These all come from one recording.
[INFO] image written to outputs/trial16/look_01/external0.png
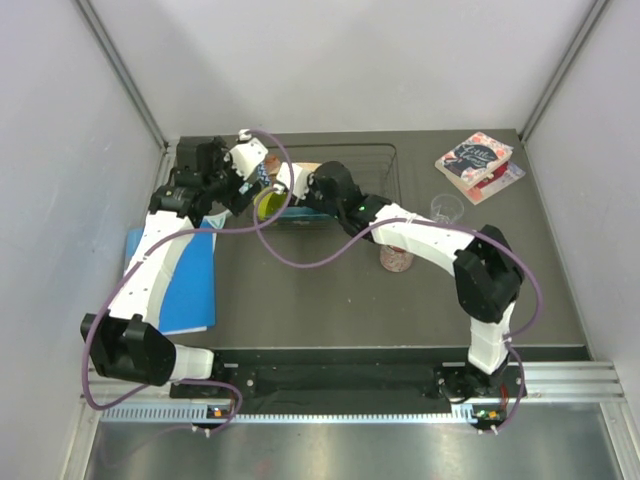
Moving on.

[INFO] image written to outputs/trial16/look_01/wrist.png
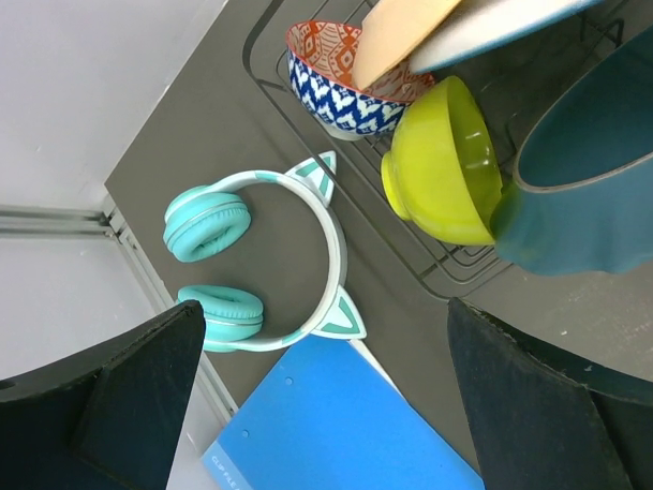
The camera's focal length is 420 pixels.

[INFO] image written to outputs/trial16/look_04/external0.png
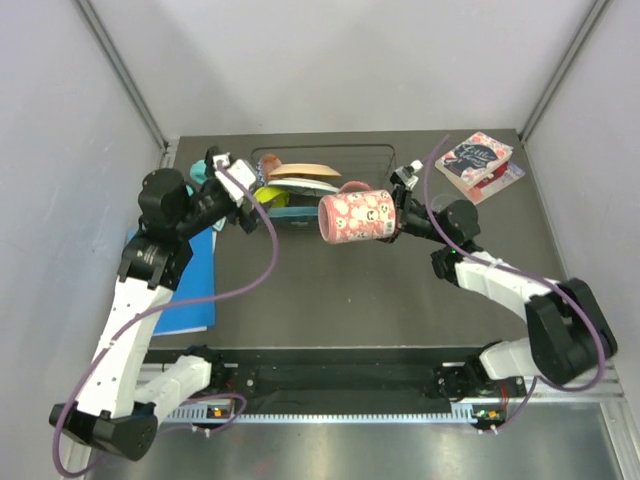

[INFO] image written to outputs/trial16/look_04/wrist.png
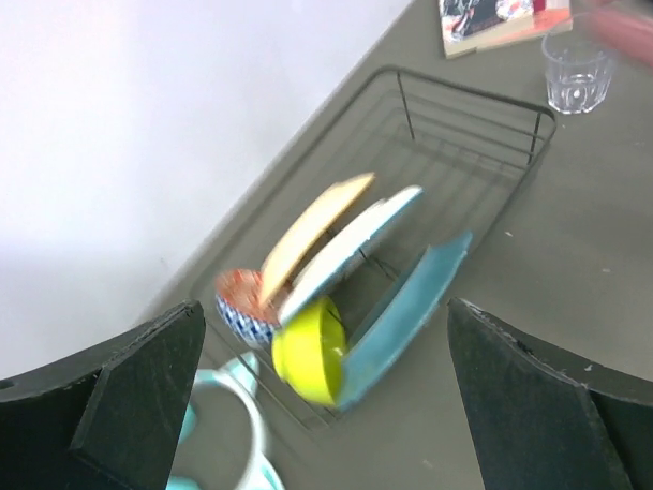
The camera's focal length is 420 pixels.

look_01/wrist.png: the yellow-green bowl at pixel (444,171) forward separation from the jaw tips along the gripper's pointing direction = 11cm
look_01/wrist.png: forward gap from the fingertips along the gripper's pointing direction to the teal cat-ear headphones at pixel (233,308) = 14cm
